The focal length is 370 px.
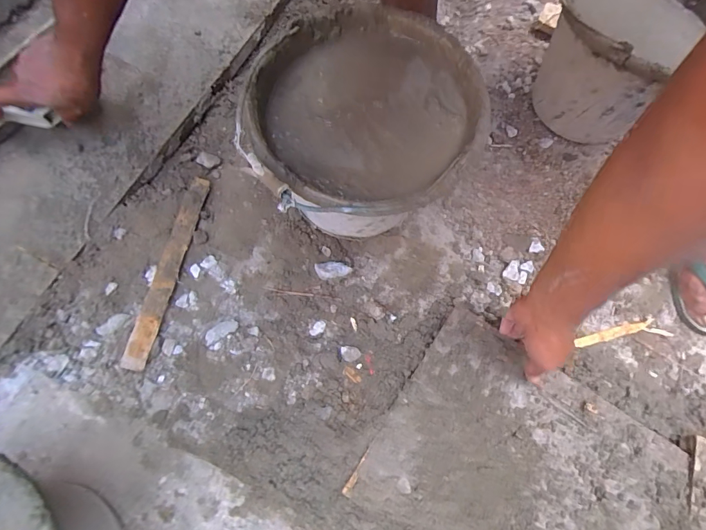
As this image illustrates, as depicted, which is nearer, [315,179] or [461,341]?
[315,179]

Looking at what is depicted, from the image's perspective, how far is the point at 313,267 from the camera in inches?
23.05

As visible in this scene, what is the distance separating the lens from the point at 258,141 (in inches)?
16.08

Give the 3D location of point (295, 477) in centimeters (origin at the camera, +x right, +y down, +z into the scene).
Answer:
(-7.3, 26.8, 47.4)

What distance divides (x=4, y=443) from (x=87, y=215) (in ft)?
0.986

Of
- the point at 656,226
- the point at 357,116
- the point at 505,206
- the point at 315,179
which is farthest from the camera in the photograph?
the point at 505,206

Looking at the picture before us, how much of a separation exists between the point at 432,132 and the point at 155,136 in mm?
437

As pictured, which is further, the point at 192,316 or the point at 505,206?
the point at 505,206

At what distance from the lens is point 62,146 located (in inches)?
22.75

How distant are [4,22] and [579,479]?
1.117m

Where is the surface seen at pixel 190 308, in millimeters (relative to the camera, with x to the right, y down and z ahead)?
(-235, 63, 543)

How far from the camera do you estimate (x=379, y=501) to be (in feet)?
1.519

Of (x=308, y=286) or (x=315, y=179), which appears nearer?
(x=315, y=179)

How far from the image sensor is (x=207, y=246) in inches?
22.71

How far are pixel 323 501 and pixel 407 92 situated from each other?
529 millimetres

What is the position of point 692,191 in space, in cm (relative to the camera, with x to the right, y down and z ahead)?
(22.2, -4.8, 24.5)

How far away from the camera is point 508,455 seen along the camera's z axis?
485 millimetres

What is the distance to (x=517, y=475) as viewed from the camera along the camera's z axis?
47.9 centimetres

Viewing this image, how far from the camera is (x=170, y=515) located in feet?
1.446

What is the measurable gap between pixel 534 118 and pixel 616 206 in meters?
0.533

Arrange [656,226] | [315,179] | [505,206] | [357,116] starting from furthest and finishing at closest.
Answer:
[505,206] > [357,116] > [315,179] > [656,226]

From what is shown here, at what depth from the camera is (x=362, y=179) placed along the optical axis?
436 millimetres

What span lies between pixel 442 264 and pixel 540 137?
34.0 centimetres
